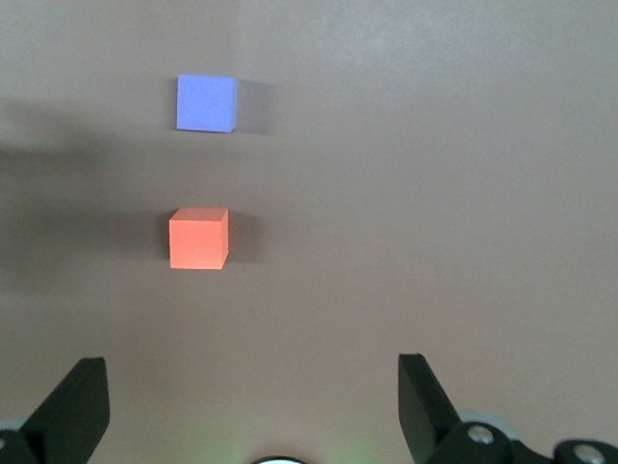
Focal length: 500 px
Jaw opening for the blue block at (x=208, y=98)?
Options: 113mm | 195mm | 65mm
65mm
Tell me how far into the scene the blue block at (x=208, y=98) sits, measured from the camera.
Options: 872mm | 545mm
545mm
